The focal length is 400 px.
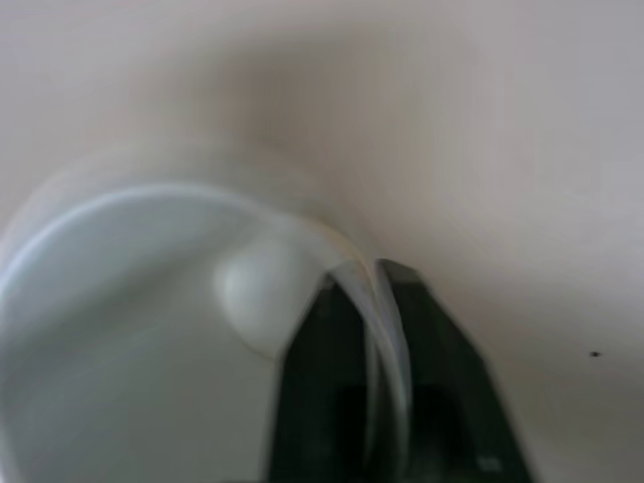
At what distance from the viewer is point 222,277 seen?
0.436ft

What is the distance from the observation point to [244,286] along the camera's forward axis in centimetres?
13.2

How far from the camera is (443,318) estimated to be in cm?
7.0

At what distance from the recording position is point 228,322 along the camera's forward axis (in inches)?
5.29

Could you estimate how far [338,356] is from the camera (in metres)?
0.063

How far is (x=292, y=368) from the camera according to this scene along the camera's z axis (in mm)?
63

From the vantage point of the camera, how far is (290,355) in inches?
2.56

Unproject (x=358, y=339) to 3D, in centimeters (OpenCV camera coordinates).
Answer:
(0.6, 1.6, 6.6)

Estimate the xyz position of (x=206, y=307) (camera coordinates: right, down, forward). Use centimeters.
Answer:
(-3.8, 2.1, 13.0)

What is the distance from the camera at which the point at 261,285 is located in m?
0.131

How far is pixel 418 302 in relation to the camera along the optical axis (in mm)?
72
